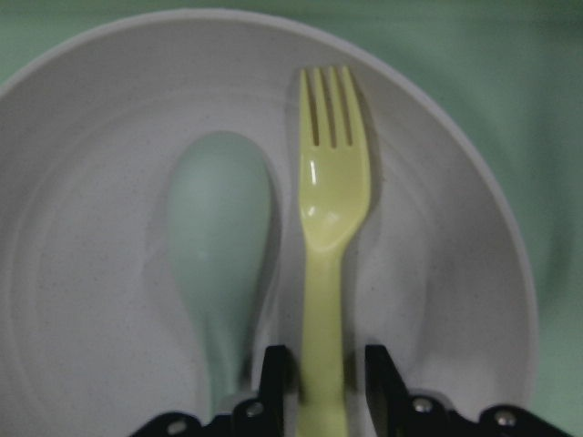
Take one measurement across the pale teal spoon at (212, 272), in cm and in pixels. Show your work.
Physical size ~ 3.6 cm
Endpoints: (173, 275), (271, 269)
Apparent size = sqrt((271 - 173)**2 + (275 - 269)**2) = 98 px
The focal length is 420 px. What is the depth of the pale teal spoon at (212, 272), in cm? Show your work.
Distance from the camera = focal length * physical size / apparent size = 420 * 3.6 / 98 = 15.4 cm
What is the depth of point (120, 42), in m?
0.123
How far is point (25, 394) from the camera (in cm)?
16.6
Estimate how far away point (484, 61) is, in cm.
14.1
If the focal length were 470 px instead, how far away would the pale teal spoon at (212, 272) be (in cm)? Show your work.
Distance from the camera = focal length * physical size / apparent size = 470 * 3.6 / 98 = 17.3 cm
